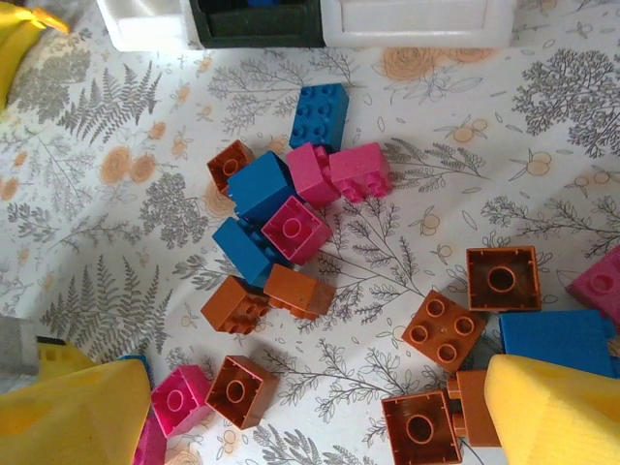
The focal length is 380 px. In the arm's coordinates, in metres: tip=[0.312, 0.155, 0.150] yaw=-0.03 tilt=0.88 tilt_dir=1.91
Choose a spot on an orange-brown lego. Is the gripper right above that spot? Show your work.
Orange-brown lego: at (444, 329)
Spot straight below the gripper: (414, 373)
Gap right in the image ≈ 0.021 m
Gap up in the image ≈ 0.020 m
Image right, in the arm's axes = (cos(yaw), sin(yaw)) = (cos(-0.03), sin(-0.03)) = (1.000, -0.030)
Image up, in the arm's axes = (-sin(yaw), cos(yaw)) = (0.030, 1.000)
Move = gap right * image right + gap up * image up = 0.021 * (1.000, -0.030) + 0.020 * (0.030, 1.000) = (0.022, 0.019) m
New position = tip + move = (0.312, 0.155) + (0.022, 0.019) = (0.334, 0.174) m
Distance to move = sqrt(0.022^2 + 0.019^2) = 0.029 m
Lined up (within 0.02 m)? 0.029 >= 0.02, so no
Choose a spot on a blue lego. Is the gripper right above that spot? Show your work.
Blue lego: at (324, 104)
Spot straight below the gripper: (414, 373)
Gap right in the image ≈ -0.037 m
Gap up in the image ≈ 0.175 m
Image right, in the arm's axes = (cos(yaw), sin(yaw)) = (cos(-0.03), sin(-0.03)) = (1.000, -0.030)
Image up, in the arm's axes = (-sin(yaw), cos(yaw)) = (0.030, 1.000)
Move = gap right * image right + gap up * image up = -0.037 * (1.000, -0.030) + 0.175 * (0.030, 1.000) = (-0.032, 0.176) m
New position = tip + move = (0.312, 0.155) + (-0.032, 0.176) = (0.280, 0.331) m
Distance to move = sqrt((-0.032)^2 + 0.176^2) = 0.179 m
Lined up (within 0.02 m)? 0.179 >= 0.02, so no
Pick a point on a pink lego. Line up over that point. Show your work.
Pink lego: at (294, 230)
Spot straight below the gripper: (414, 373)
Gap right in the image ≈ -0.065 m
Gap up in the image ≈ 0.089 m
Image right, in the arm's axes = (cos(yaw), sin(yaw)) = (cos(-0.03), sin(-0.03)) = (1.000, -0.030)
Image up, in the arm's axes = (-sin(yaw), cos(yaw)) = (0.030, 1.000)
Move = gap right * image right + gap up * image up = -0.065 * (1.000, -0.030) + 0.089 * (0.030, 1.000) = (-0.062, 0.091) m
New position = tip + move = (0.312, 0.155) + (-0.062, 0.091) = (0.250, 0.246) m
Distance to move = sqrt((-0.062)^2 + 0.091^2) = 0.110 m
Already lined up (within 0.02 m)? 0.110 >= 0.02, so no
